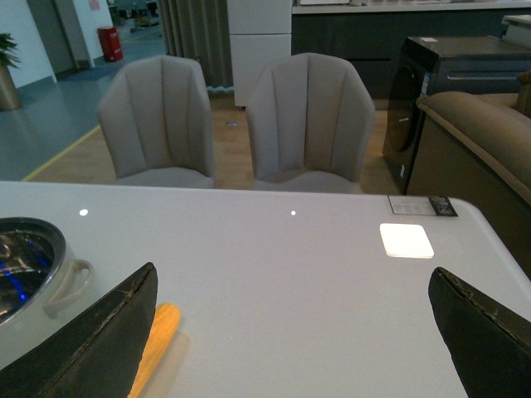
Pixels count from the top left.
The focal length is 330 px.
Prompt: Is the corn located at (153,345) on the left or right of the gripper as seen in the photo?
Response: left

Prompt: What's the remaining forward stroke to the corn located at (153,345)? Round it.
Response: roughly 8 inches

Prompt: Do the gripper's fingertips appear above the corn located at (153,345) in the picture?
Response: yes

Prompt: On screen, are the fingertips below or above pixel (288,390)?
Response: above

